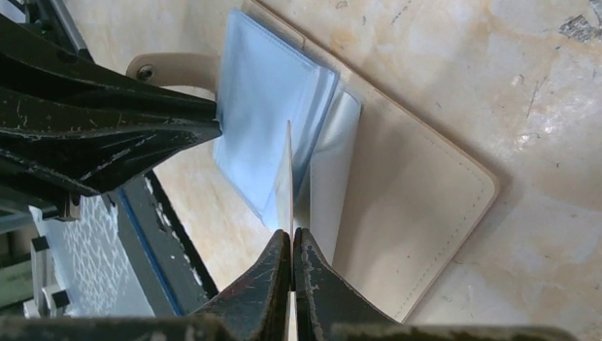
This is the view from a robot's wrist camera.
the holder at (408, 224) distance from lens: 0.165 m.
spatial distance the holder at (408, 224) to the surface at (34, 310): 1.056 m.
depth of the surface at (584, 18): 0.109 m.
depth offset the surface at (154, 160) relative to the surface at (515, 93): 0.117 m.
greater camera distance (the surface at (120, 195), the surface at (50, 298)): The surface at (50, 298).
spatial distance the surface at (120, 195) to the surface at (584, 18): 0.400 m.
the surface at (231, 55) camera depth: 0.220 m.
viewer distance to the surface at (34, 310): 0.945 m.
